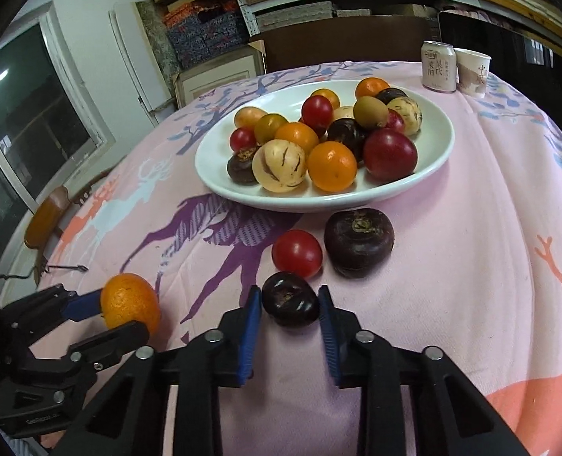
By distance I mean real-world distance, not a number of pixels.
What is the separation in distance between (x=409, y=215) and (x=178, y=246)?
0.189 m

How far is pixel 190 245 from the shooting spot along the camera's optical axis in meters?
0.192

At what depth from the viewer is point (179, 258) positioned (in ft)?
0.609

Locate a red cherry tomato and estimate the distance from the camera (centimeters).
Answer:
(296, 253), 12.9 centimeters

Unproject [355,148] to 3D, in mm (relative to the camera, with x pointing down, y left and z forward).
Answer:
(-61, -56, 163)

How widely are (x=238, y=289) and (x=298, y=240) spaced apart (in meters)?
0.054

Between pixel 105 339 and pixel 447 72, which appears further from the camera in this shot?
pixel 447 72

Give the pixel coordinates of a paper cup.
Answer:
(472, 72)

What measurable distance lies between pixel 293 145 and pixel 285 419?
6.69 inches

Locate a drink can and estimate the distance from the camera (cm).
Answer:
(437,66), 24.8 cm

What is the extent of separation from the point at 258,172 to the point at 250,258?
61 millimetres

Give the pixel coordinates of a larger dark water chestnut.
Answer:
(359, 242)

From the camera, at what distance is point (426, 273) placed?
0.387 ft

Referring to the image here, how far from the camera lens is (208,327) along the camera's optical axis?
0.137 metres

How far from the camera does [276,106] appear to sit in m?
0.293

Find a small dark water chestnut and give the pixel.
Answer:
[289,303]

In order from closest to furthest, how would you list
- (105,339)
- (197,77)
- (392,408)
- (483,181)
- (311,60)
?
(392,408) < (105,339) < (483,181) < (311,60) < (197,77)

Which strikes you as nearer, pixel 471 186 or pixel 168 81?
pixel 471 186

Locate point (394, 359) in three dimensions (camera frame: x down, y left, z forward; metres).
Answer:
(0.044, -0.038, 0.062)

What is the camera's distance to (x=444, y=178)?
0.527 ft

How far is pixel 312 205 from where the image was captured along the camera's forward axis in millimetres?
132

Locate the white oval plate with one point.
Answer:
(436,152)

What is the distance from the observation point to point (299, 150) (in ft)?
0.525
